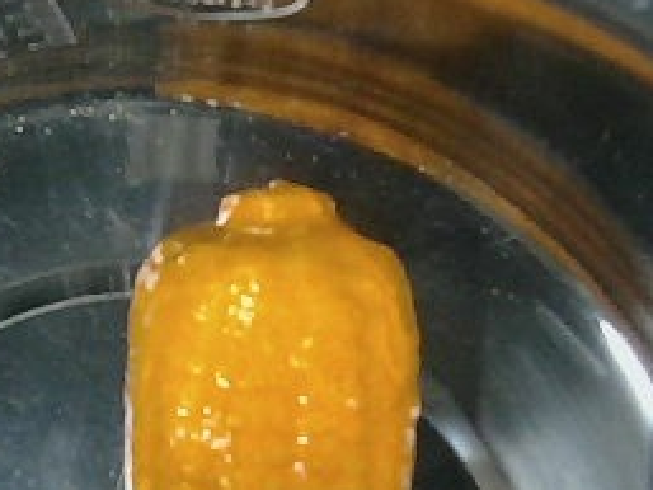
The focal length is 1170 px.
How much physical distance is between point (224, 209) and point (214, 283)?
19 mm

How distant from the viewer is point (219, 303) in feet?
0.506

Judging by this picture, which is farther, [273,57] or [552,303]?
[552,303]

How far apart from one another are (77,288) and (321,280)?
6.0 centimetres

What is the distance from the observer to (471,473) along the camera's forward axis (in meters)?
0.201

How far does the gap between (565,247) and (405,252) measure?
1.02 inches

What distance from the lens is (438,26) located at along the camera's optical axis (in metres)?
0.146

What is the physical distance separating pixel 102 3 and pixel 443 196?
68mm

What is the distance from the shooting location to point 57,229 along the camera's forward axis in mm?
195

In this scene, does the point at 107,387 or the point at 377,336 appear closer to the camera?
the point at 377,336

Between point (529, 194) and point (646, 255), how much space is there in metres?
0.020

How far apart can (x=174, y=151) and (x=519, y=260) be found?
0.193 ft

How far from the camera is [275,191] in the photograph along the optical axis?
168 mm

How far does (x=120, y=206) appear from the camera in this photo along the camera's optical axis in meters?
0.195

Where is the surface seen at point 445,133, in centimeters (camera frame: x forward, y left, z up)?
(18.1, -1.8, 1.7)

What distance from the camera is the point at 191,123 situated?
0.190 metres

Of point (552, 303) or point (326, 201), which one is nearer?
point (326, 201)

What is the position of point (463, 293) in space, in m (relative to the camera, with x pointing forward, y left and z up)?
(0.196, -0.022, -0.008)

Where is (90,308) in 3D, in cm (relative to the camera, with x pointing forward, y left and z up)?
(20.0, 4.1, -1.1)

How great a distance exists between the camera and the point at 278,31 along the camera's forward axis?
0.161 metres

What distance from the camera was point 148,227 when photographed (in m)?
0.196
